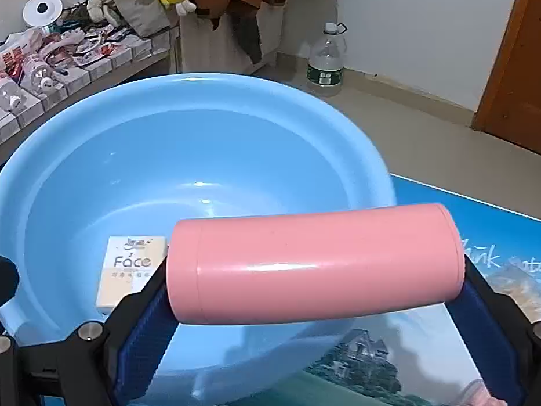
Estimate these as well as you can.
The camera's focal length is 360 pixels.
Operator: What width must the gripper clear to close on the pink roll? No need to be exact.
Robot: 3cm
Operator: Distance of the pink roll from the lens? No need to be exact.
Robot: 9cm
